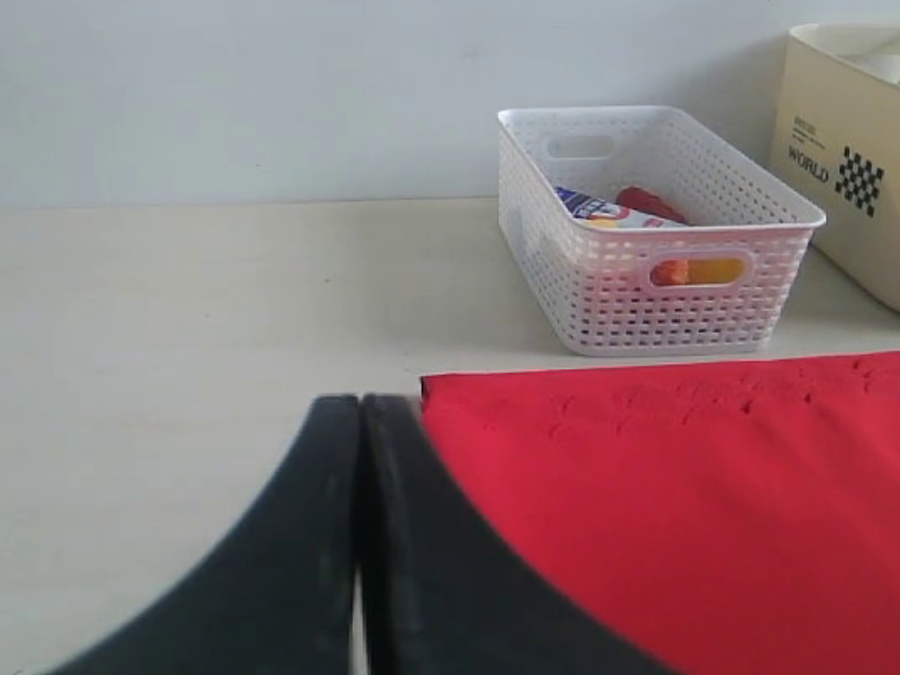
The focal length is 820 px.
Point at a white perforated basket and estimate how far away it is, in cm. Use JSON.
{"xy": [588, 272], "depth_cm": 45.8}
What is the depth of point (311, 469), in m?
0.093
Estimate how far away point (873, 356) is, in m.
0.473
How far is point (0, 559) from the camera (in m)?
0.353
